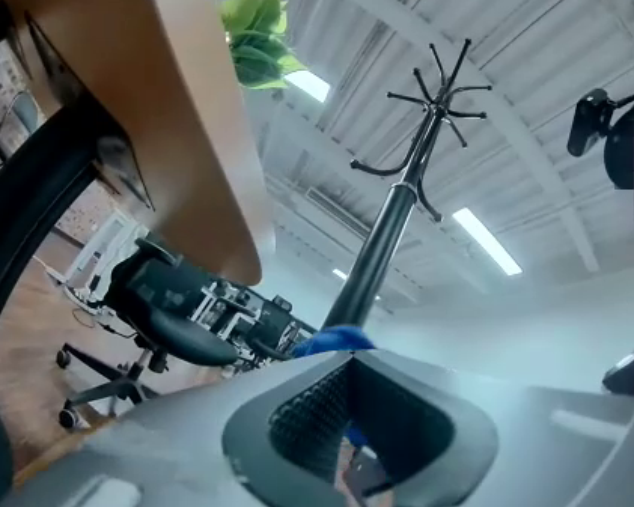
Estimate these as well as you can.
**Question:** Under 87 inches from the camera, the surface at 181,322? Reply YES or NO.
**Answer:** YES

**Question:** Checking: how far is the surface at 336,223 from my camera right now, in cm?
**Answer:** It's roughly 371.9 centimetres from the lens.

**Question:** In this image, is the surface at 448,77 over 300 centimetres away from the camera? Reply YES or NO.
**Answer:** NO

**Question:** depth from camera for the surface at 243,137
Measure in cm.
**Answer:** I'd estimate 10.6 centimetres.

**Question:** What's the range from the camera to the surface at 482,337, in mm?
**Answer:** Maybe 2933 millimetres.

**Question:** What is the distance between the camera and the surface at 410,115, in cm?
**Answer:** 194.9 centimetres.

